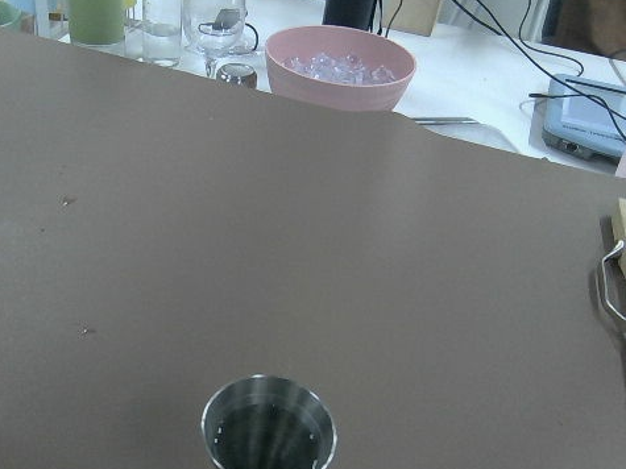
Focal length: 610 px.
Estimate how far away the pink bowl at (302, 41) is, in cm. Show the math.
True span ≈ 19.1 cm
Edge pixels: (266, 51), (409, 82)
Span in pixels = √((409 − 266)² + (82 − 51)²) = 146 px
Depth = focal length × true span ÷ span in pixels = 610 × 19.1 ÷ 146 = 79.8 cm
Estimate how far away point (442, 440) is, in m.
0.355
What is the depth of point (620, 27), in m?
1.338
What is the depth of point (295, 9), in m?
1.196
